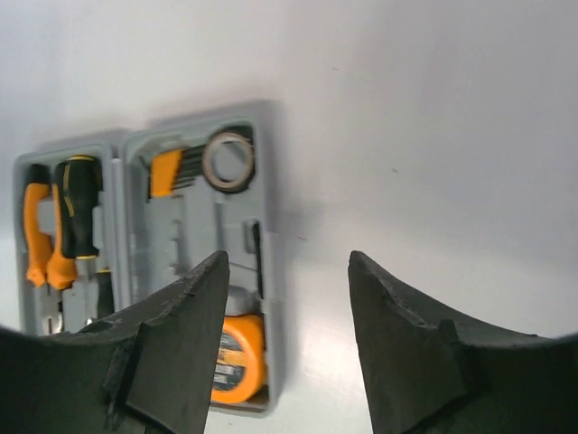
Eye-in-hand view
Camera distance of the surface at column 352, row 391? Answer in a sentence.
It's about 22.9 cm away.
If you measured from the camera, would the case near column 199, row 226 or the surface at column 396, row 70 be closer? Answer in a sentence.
That would be the surface at column 396, row 70.
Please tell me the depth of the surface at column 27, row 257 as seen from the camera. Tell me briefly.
31.4 cm.
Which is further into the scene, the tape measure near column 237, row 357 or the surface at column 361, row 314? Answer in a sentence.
It would be the tape measure near column 237, row 357.
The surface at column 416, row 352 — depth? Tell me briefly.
Somewhere near 7.0 cm.
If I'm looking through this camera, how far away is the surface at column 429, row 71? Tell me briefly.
Estimated at 21.1 cm.
